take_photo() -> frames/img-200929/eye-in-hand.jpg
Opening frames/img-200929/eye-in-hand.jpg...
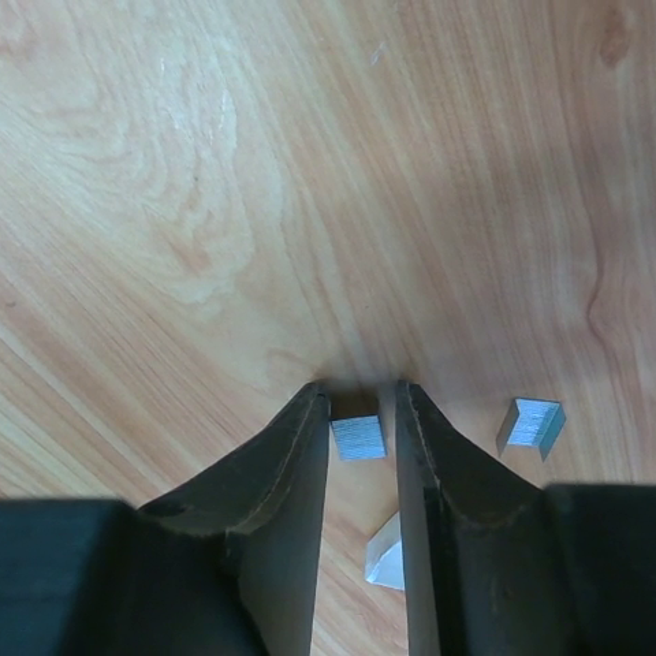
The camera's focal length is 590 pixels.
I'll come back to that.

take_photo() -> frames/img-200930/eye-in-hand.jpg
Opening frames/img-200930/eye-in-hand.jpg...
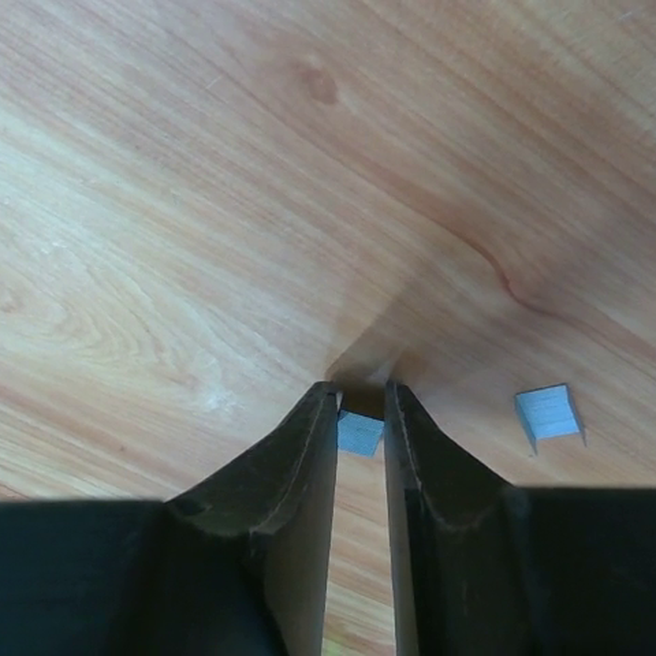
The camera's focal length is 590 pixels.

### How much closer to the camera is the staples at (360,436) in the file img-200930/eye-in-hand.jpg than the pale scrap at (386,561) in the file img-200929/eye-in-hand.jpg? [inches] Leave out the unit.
1.0

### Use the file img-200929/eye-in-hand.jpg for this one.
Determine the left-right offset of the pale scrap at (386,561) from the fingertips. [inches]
0.5 right

